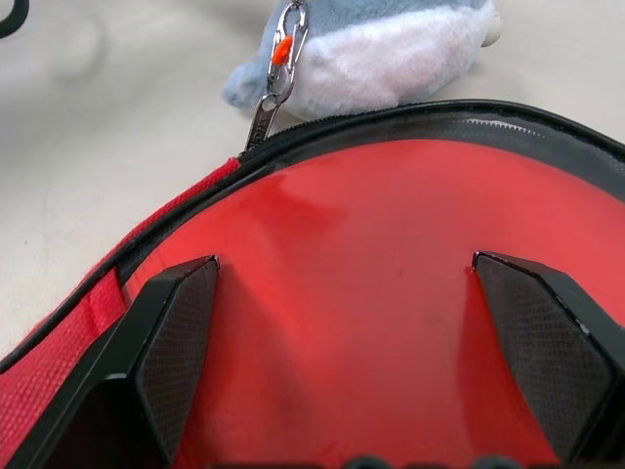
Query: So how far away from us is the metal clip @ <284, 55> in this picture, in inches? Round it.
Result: 5 inches.
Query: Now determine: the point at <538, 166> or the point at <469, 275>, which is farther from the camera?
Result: The point at <538, 166>.
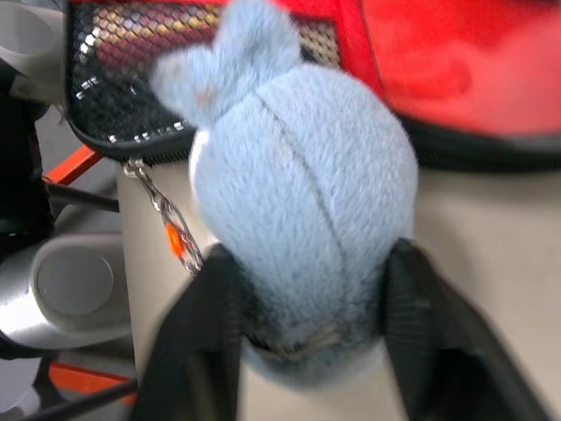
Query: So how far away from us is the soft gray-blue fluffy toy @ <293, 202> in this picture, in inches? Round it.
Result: 3 inches.
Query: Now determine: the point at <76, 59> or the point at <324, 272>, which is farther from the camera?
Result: The point at <76, 59>.
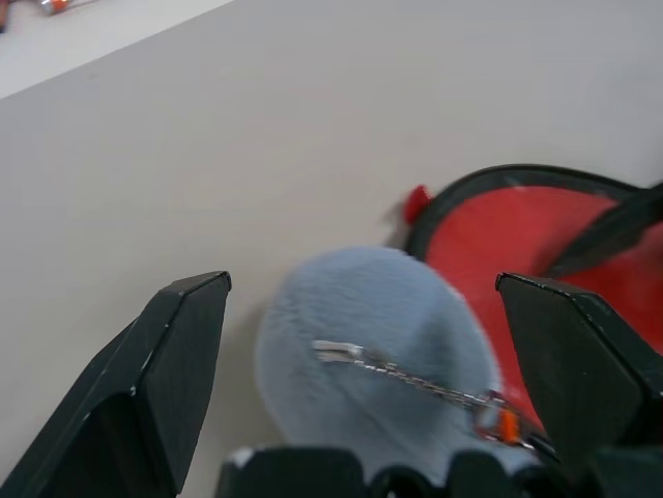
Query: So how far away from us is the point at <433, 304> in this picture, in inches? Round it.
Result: 5 inches.
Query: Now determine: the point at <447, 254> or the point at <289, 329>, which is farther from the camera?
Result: The point at <447, 254>.
